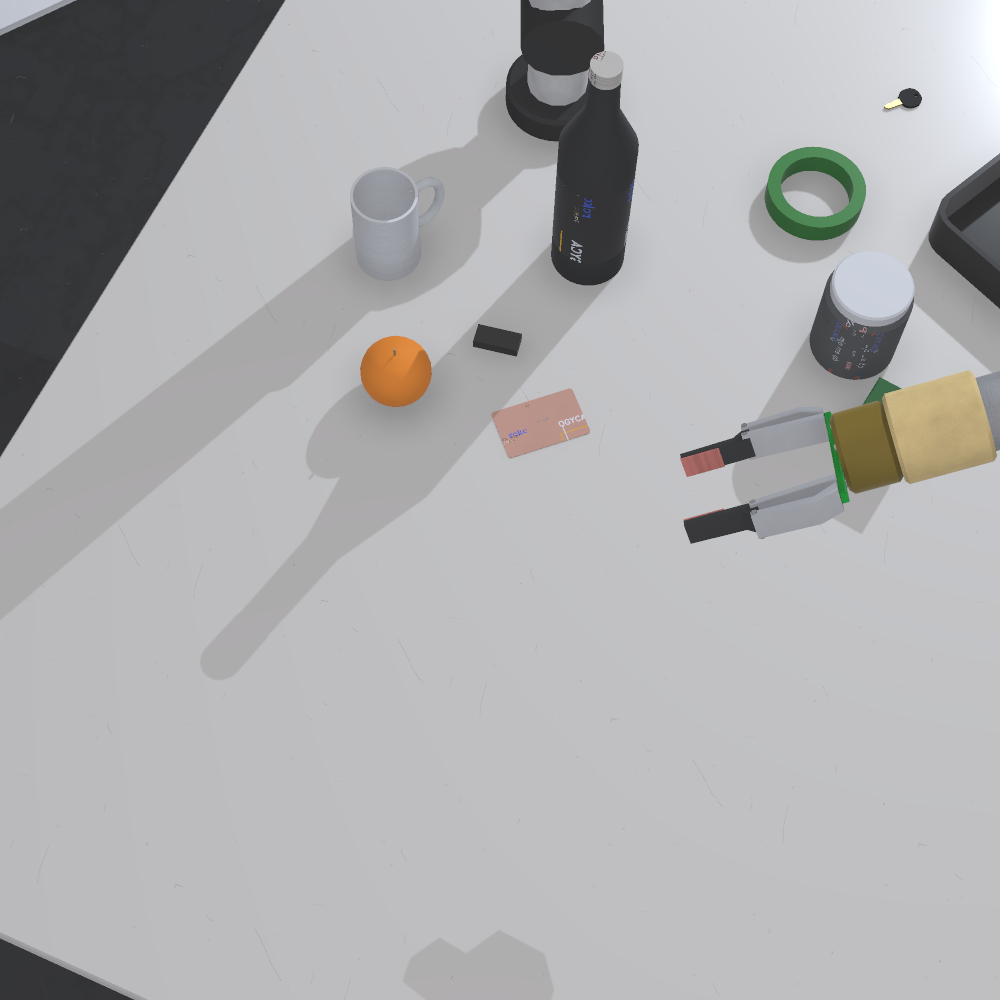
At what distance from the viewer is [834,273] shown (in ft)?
5.639

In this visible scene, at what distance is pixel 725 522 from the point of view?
1411mm

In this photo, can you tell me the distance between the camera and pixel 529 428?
1768mm

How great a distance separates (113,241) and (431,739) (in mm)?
1304

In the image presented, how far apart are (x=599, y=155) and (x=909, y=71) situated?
49.8 cm

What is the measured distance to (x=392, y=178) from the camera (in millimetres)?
1791

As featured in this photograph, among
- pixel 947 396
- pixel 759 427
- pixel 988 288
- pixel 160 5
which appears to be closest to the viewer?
pixel 947 396

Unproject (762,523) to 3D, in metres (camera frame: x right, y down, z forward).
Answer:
(0.204, 0.018, 1.391)

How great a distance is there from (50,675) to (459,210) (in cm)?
64.0

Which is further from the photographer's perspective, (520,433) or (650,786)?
(520,433)

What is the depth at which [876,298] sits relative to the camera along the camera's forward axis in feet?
5.597

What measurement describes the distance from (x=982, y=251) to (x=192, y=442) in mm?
815

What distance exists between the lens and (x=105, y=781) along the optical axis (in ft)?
5.269

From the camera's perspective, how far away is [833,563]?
5.609 feet

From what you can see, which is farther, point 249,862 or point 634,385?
point 634,385

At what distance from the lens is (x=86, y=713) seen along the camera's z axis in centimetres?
163.4

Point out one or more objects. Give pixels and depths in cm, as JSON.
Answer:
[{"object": "card", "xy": [540, 423], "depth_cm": 177.1}]

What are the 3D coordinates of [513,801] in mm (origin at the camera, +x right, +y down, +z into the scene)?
(12, 270, 1603)
